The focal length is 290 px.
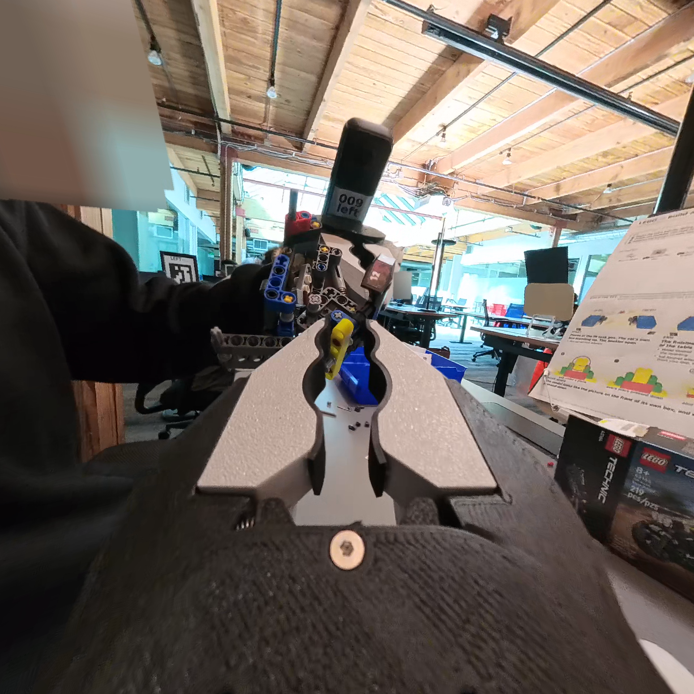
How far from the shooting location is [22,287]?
24.1 cm

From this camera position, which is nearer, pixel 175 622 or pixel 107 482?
pixel 175 622

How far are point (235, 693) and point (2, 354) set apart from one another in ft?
0.986

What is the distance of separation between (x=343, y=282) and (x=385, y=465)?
0.133 m

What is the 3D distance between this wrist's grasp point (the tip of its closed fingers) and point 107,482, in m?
0.321

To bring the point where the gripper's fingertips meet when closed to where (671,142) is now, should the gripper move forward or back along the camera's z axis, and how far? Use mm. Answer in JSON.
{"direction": "forward", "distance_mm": 3995}

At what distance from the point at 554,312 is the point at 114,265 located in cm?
227.7

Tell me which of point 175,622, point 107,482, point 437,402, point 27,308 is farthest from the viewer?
point 107,482

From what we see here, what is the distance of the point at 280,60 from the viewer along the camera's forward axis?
10.915 feet

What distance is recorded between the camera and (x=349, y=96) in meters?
3.821

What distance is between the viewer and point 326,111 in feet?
13.648

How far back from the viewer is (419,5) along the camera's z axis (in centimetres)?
252.2

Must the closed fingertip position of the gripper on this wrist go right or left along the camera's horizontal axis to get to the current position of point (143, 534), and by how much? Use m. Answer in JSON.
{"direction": "left", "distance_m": 0.038}

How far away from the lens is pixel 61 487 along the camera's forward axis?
24.4 cm

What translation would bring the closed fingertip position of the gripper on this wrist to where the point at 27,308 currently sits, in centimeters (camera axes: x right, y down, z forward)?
(-26.7, -1.8, 9.1)

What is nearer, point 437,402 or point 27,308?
point 437,402

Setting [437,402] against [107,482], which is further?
[107,482]

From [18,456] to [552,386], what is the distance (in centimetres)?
70.5

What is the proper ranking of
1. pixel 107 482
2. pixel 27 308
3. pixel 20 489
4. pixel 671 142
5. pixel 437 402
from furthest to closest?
pixel 671 142 > pixel 107 482 > pixel 27 308 > pixel 20 489 > pixel 437 402

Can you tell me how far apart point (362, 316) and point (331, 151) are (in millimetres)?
5814

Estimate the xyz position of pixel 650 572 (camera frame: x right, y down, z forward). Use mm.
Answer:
(325, 242, 312)

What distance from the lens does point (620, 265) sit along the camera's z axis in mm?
558

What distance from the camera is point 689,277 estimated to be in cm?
45.4

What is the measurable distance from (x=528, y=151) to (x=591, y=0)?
260.7 centimetres

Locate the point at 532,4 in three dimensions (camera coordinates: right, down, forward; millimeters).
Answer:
(1435, -2647, 2250)

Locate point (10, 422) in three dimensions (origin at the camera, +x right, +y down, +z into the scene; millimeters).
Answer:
(-250, 56, 216)

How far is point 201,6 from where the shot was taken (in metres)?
2.451
